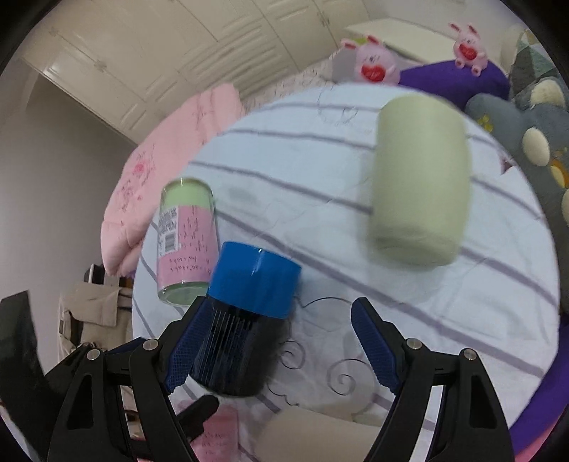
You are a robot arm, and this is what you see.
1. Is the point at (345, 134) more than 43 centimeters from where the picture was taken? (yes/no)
No.
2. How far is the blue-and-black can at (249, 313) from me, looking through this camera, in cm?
I'd estimate 13.1 centimeters.
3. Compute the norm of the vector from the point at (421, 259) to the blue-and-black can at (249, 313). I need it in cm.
That's roughly 11.4 centimeters.
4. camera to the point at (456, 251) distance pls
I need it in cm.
Looks like 9.6 centimeters.
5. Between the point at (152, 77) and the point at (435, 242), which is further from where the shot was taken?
The point at (152, 77), it's more distant.
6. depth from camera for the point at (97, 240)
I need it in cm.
186.8 centimeters from the camera.
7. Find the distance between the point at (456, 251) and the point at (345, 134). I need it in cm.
About 17.2 centimeters apart.
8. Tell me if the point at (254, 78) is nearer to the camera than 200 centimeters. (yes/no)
Yes.
